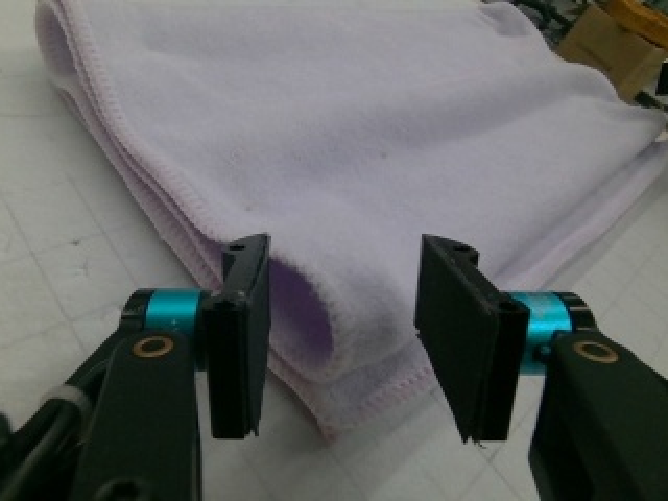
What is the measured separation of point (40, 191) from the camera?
133 millimetres

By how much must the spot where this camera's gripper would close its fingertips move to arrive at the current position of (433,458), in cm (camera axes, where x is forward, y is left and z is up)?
(1.6, -2.7, -5.1)

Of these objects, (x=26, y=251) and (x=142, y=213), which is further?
(x=142, y=213)

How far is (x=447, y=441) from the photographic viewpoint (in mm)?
135

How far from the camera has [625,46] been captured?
7.700 feet

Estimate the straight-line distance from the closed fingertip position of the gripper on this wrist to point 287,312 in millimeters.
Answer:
16

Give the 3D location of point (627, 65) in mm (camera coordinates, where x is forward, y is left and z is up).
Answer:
(2361, -1458, 924)

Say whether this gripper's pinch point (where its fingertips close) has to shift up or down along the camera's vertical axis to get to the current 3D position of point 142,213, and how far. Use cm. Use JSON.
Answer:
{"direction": "up", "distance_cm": 1.9}

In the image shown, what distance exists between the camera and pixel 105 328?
115 millimetres

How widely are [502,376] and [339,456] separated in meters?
0.061

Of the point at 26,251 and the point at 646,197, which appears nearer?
the point at 26,251

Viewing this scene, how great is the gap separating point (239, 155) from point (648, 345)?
0.190m

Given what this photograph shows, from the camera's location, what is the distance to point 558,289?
205 mm

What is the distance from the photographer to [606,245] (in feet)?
0.813

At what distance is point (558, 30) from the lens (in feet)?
10.245

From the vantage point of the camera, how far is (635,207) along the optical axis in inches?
11.58

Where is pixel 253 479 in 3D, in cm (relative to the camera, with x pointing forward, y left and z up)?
(10.7, 1.9, -5.5)

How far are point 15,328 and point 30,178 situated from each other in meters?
0.053

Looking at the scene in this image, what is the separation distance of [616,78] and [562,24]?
99.1 cm

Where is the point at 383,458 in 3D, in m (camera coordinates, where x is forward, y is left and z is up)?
(0.124, -0.013, -0.056)

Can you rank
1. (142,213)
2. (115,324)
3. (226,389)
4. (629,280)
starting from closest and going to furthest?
(226,389) < (115,324) < (142,213) < (629,280)

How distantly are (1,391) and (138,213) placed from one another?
2.49 inches

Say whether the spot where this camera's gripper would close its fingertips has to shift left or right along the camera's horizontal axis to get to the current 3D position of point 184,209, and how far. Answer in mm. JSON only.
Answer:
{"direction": "left", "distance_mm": 39}

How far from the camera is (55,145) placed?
146 mm

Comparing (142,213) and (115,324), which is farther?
(142,213)

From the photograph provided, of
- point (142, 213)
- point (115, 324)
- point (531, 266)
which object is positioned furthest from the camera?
point (531, 266)

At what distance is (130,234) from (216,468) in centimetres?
7.2
